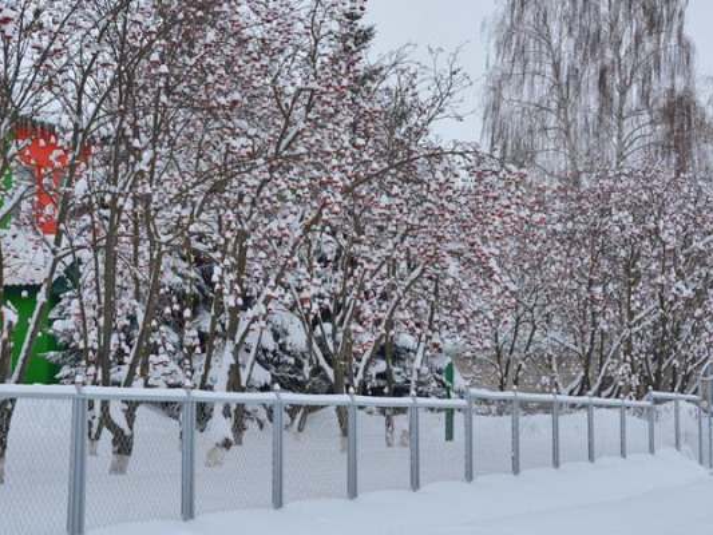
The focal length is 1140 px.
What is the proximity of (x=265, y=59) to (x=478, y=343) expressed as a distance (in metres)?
8.44

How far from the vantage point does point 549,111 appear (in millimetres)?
34549

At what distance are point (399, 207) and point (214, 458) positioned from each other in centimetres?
771

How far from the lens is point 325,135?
1534 centimetres

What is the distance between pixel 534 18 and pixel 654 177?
9264mm

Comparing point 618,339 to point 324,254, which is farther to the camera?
point 618,339

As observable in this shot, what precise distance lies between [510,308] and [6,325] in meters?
11.5

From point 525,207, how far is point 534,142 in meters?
12.7

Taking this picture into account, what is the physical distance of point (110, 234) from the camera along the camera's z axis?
13023 millimetres

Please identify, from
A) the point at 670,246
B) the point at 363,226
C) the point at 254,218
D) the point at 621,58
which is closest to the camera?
the point at 254,218

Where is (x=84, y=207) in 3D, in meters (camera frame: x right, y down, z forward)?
(-3.46, -0.76, 14.49)

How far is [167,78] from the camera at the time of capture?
13.2 meters

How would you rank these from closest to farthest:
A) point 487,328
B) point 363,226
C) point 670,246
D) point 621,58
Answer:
point 363,226
point 487,328
point 670,246
point 621,58

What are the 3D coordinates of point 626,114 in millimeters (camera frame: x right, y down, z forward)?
(8133, -4610, 34305)

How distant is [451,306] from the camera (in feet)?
67.3

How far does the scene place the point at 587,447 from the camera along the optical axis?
17.8m

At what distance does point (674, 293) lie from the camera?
2607 centimetres

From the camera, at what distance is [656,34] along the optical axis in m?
34.7

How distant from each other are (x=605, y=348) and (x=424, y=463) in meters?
19.1

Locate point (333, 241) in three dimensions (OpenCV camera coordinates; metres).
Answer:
(-0.36, -0.41, 17.98)

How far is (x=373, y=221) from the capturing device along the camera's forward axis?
18329mm

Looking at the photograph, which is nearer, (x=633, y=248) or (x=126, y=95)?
(x=126, y=95)

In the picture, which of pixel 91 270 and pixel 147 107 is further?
pixel 91 270
